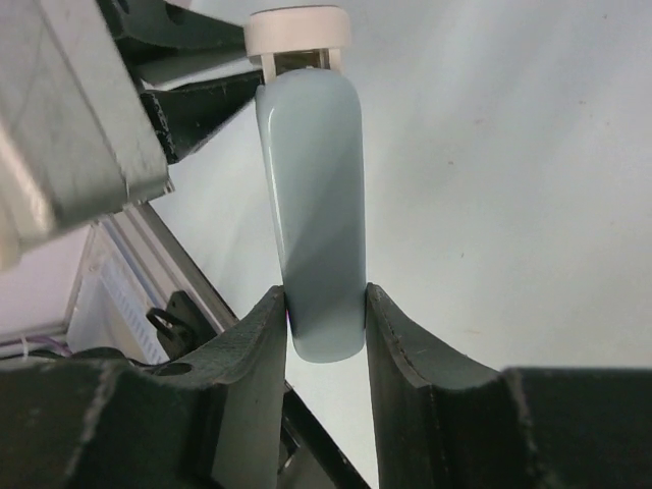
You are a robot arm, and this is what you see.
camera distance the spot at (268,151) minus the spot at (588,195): -3 inches.
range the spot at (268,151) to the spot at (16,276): 22 inches.
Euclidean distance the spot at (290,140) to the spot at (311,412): 10 inches.
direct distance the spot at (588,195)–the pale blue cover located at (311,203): 6 inches.
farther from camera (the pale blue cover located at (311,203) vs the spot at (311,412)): The spot at (311,412).
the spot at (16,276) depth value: 20 inches.
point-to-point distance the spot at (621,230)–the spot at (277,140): 7 inches.
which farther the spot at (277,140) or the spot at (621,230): The spot at (621,230).
